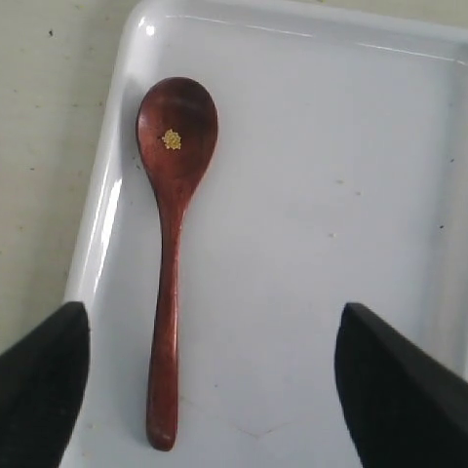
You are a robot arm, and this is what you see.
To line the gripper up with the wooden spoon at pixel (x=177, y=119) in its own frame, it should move 0.019 metres to the left and 0.031 metres up.
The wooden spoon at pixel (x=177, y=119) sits 0.156 metres from the gripper's fingertips.
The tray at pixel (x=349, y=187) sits 0.159 metres from the gripper's fingertips.
